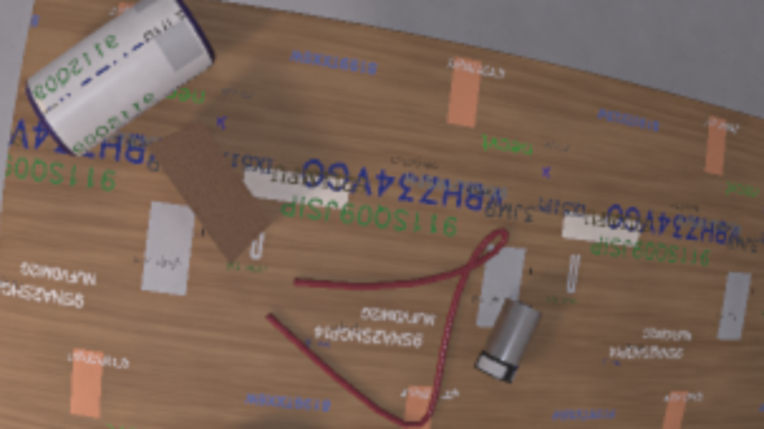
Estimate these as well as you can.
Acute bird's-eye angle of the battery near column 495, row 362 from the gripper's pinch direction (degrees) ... 64
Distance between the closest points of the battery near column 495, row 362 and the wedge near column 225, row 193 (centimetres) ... 19
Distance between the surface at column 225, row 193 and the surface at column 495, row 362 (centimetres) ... 24
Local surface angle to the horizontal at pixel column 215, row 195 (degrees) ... 60
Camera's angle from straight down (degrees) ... 14
